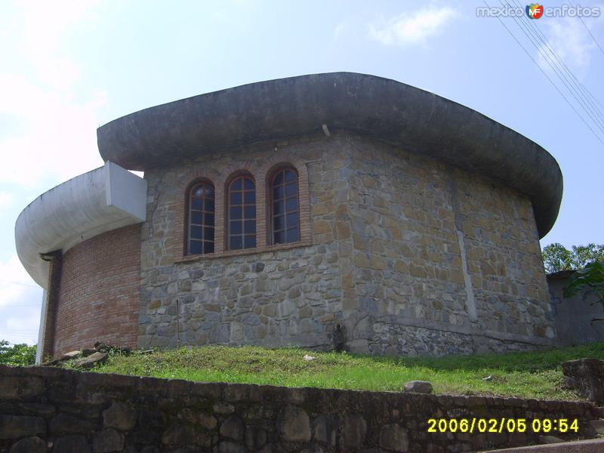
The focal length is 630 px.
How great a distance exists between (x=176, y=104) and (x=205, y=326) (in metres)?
4.34

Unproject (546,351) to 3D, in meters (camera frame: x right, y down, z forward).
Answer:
(4.39, 2.24, 11.27)

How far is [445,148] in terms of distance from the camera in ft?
42.5

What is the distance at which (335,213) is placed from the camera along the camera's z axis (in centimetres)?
1161

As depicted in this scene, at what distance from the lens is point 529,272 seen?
47.7ft

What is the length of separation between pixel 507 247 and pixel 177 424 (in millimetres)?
11394

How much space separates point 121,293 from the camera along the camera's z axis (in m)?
12.6

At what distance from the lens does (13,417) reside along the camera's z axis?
370 cm

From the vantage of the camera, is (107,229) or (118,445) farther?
(107,229)

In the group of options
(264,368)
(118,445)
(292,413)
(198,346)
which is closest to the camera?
(118,445)

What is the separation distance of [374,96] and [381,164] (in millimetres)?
1402

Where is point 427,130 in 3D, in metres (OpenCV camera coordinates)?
(2.48, -1.89, 12.41)

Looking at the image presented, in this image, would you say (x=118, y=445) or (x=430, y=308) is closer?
(x=118, y=445)

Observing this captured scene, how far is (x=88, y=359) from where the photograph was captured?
8.66m

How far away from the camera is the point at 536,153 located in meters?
14.5

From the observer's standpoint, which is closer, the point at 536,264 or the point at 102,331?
the point at 102,331

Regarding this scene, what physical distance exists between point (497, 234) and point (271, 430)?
10.6 metres

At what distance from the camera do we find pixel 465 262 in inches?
515

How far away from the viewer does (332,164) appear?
11984mm

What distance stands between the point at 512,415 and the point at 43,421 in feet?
15.2

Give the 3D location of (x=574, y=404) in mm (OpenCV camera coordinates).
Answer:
(3045, 1989, 7031)

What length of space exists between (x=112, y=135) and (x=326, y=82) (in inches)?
182

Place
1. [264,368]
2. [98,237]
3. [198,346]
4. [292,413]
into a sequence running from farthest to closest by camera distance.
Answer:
[98,237]
[198,346]
[264,368]
[292,413]
